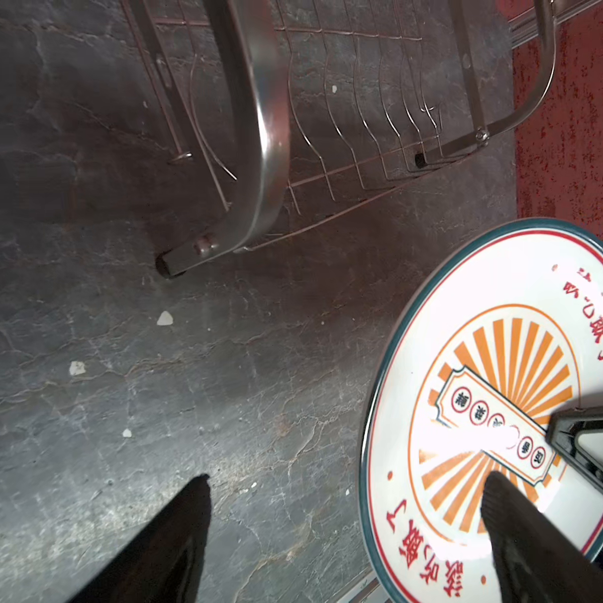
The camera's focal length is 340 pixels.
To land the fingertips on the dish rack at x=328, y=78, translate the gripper 2 centimeters to the left, 12 centimeters up and 30 centimeters forward.
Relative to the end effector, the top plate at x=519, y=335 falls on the right.
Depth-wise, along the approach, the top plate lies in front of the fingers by 8 centimeters.
